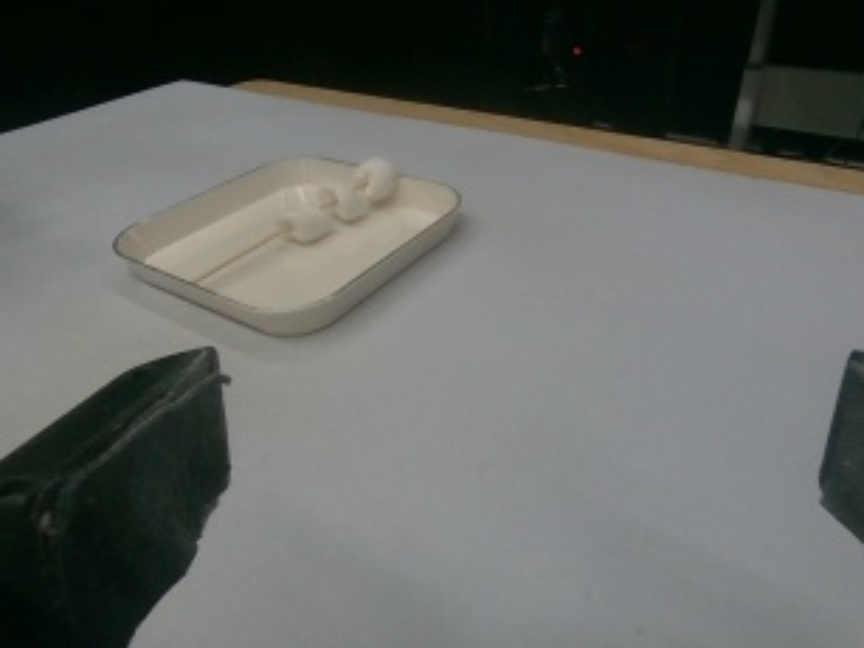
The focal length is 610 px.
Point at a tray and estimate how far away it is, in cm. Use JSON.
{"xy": [316, 308], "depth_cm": 26.6}
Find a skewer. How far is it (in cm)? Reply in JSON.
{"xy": [234, 254], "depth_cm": 33.8}
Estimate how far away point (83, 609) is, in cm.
5.7
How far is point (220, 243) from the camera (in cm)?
35.0
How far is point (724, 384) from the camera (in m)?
0.238
